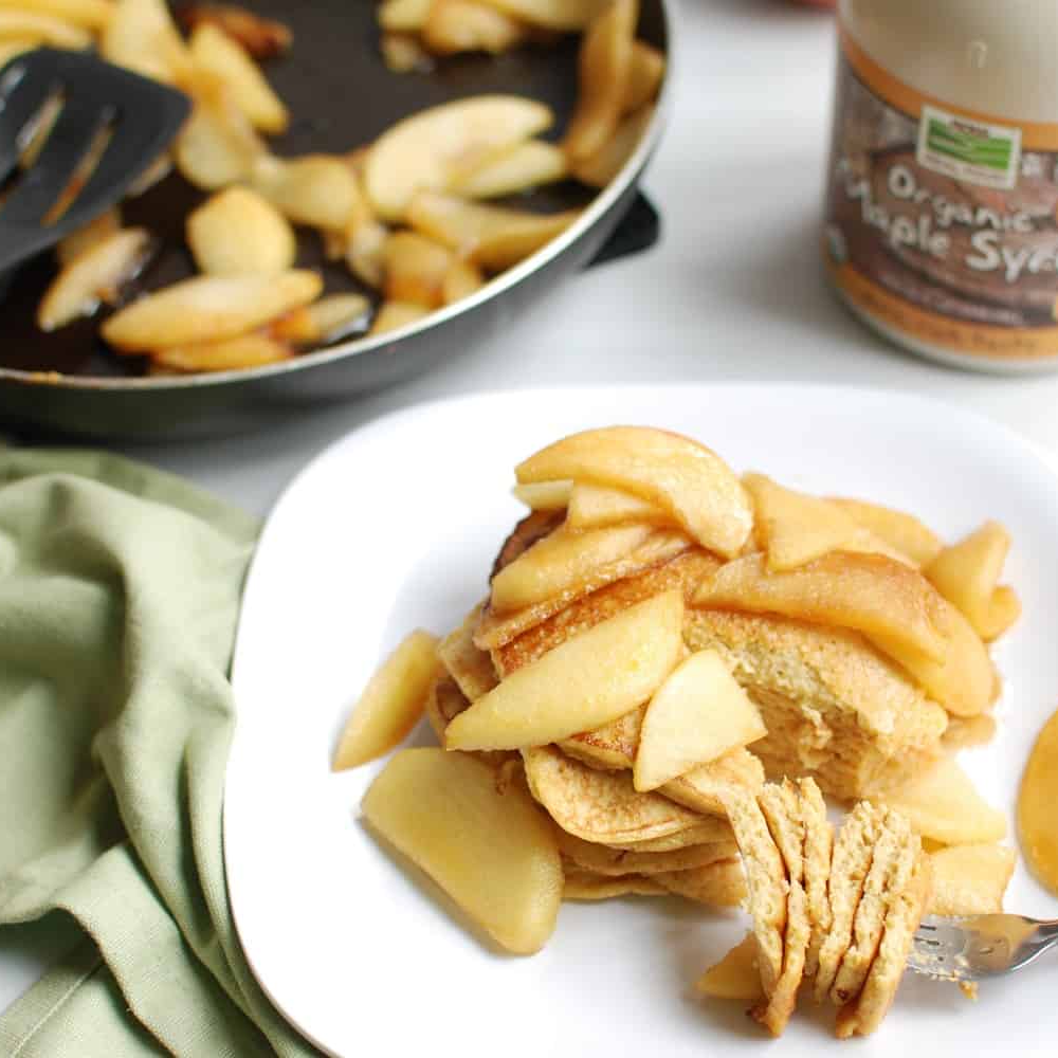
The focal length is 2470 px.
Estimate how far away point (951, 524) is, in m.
0.56
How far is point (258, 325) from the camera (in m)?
0.60
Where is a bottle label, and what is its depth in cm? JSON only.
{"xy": [1002, 216], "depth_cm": 57.5}
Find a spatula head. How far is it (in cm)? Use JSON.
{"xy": [52, 142], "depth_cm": 63.6}
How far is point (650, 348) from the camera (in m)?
0.64
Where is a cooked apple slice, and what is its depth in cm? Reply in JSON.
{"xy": [838, 598], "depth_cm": 50.6}
